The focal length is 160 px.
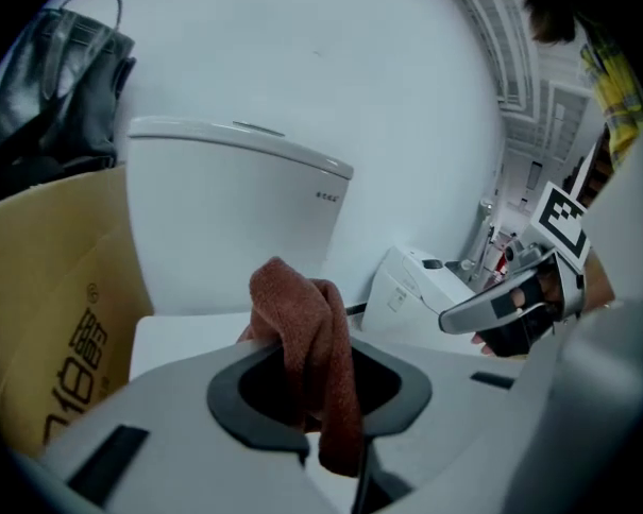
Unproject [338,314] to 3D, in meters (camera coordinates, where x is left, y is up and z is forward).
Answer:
(-0.011, -0.036, 0.095)

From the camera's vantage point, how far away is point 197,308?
0.243 metres

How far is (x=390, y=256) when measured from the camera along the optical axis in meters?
0.756

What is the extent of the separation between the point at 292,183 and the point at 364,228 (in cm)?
48.5

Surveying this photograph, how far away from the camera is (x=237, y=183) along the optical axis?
19.0cm

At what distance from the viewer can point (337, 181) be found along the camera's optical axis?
26.1 cm

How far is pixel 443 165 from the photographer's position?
739 millimetres

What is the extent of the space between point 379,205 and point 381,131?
29.0cm

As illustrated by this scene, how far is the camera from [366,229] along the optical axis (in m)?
0.667

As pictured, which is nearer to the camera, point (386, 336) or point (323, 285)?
point (323, 285)

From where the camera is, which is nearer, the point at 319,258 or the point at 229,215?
the point at 229,215

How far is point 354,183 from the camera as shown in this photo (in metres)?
0.529

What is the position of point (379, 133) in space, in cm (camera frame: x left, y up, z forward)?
(-21.1, 44.3, 47.3)

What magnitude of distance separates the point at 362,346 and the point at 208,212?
23.6 centimetres

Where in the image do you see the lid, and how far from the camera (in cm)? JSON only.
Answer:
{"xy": [180, 331], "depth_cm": 18.2}

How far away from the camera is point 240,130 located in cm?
15.7

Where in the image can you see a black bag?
(53, 93)

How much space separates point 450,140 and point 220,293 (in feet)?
4.194

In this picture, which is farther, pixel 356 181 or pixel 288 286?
pixel 356 181

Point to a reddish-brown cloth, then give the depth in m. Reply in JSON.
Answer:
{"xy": [311, 358], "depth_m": 0.076}
